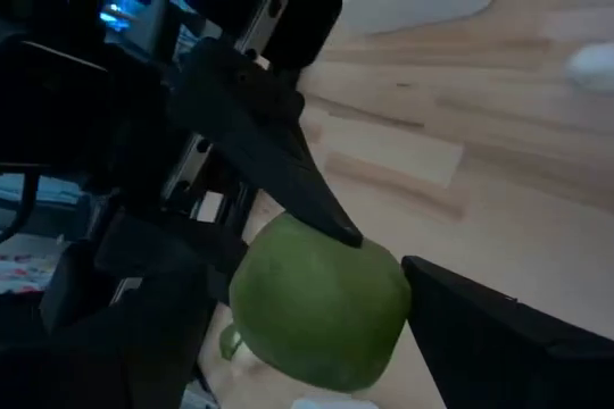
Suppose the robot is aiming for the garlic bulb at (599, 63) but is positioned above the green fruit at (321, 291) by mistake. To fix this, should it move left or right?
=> right
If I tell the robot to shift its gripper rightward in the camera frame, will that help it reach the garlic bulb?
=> yes
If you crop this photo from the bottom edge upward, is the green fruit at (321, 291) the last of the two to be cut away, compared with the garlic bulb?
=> no
